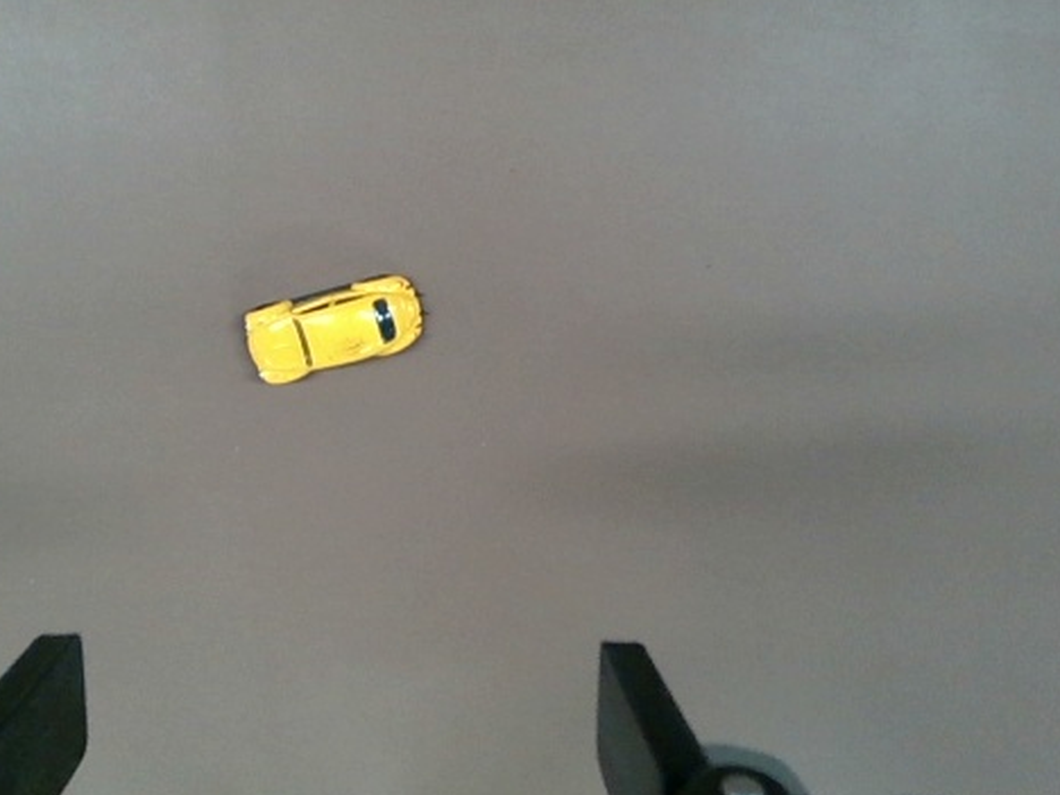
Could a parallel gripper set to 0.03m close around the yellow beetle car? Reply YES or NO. NO
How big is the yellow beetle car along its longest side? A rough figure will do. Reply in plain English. Approximately 0.10m.
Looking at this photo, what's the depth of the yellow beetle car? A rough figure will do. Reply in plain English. Depth: 0.51m.
